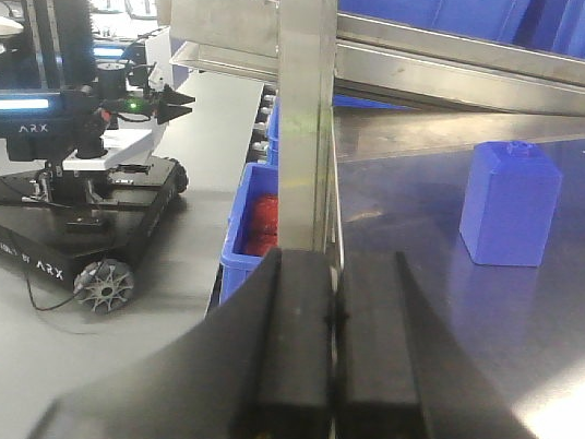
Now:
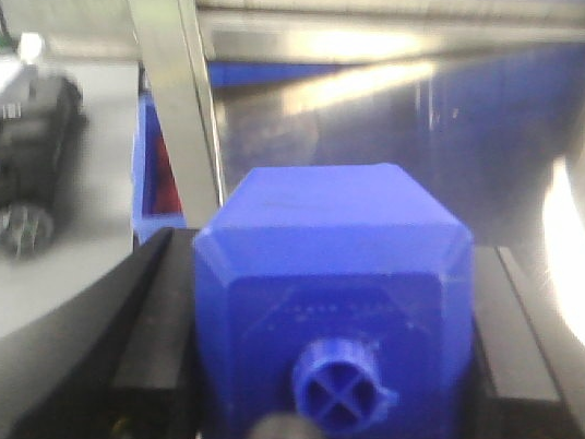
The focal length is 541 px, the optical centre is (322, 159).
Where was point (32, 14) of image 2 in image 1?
[193, 22]
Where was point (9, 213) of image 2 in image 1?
[97, 268]
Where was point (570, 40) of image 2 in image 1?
out of view
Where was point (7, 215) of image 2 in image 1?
[94, 269]
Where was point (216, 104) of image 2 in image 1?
[337, 118]
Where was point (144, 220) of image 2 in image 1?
[234, 255]
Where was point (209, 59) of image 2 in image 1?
[336, 80]
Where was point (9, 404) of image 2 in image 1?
on the gripper
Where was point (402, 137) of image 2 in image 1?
hidden
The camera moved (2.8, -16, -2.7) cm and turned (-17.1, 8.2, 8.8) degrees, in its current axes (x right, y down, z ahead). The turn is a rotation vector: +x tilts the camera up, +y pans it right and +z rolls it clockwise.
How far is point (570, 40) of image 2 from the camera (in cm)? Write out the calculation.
Same point in image 1: out of view, so can't triangulate
Depth by eye: about 71.8 cm
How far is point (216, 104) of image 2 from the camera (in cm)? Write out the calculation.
Same point in image 1: (337, 118)
Lens distortion: small
Without the rotation = (337, 118) rotated by (17.1, -8.2, -8.8) degrees = (237, -50)
Disparity in y = -50 - 104 = -154 px
Pixels from centre = -50 - 159 = -209 px
Depth = (focal length * move down - pixels from centre * move ahead) / disparity = (541 * (-16) - (-209) * (-2.7)) / (-154) = (-8656 - 564.3) / (-154) = -9220.3 / (-154) = 59.9 cm
